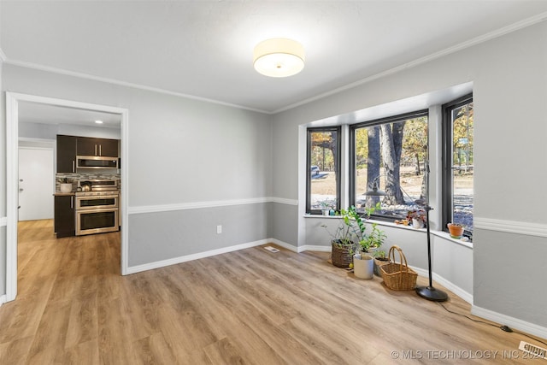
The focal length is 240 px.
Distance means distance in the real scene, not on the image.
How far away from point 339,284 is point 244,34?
276 cm

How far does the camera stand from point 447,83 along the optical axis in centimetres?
232

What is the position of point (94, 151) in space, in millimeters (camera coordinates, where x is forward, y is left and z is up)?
(5477, 4101, 705)

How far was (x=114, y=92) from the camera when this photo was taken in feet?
9.87

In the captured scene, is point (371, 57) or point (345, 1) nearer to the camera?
point (345, 1)

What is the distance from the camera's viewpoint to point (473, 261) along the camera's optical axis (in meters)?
2.17

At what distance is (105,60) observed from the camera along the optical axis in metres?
2.46

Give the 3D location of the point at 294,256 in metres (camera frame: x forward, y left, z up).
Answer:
(3.79, -0.33, -1.16)

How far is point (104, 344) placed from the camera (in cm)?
181

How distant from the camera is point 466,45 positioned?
2172 mm

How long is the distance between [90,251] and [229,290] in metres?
2.93

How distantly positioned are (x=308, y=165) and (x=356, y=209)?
1092 mm

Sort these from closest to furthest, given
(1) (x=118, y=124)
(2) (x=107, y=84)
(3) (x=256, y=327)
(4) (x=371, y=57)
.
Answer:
(3) (x=256, y=327)
(4) (x=371, y=57)
(2) (x=107, y=84)
(1) (x=118, y=124)

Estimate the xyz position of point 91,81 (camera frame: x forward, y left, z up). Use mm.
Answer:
(2875, 2183, 1212)

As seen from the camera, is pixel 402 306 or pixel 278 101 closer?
pixel 402 306

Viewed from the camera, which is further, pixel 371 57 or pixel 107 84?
pixel 107 84

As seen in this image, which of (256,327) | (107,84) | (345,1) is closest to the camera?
(345,1)

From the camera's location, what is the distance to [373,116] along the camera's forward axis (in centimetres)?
345

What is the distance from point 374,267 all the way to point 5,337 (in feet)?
11.9

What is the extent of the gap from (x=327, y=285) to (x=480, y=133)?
6.98 feet

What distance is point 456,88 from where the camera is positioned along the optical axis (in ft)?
7.63

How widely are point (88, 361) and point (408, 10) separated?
11.0 feet

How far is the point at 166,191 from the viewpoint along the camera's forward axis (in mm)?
3400
